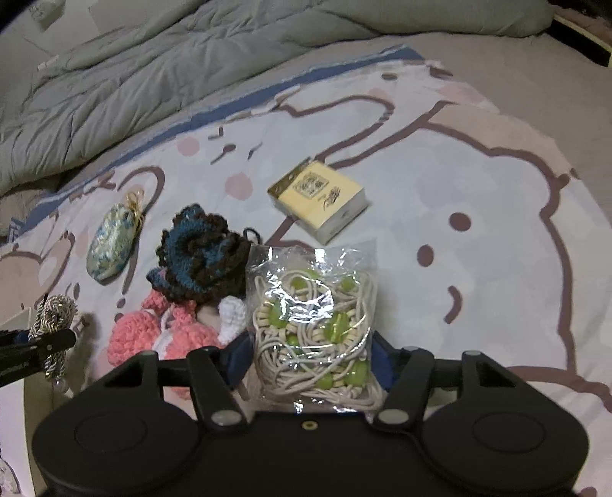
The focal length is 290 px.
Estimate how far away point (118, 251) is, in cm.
25.1
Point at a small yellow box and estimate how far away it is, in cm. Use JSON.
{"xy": [321, 199], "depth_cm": 21.9}
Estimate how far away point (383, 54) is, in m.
0.39
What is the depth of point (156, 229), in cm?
27.6
